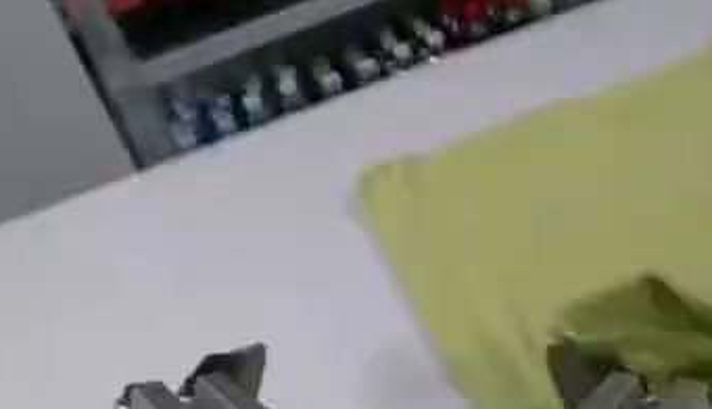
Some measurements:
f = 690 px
Operator: the depth at the spot at pixel (337,40)? Give it in inches. Roughly is fine. Format: JSON
Robot: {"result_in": 58}
Operator: Estimate how far from the lens the spot at pixel (652,7) is. Give it in inches. Roughly is fine. Format: JSON
Robot: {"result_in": 21}
Operator: Checking: how far is the spot at pixel (460,9) from my camera right now? Give it in inches. Roughly is fine. Format: JSON
Robot: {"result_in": 52}
Operator: Could you check if the spot at pixel (472,314) is closer to the camera than 20 in? Format: JSON
Robot: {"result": true}
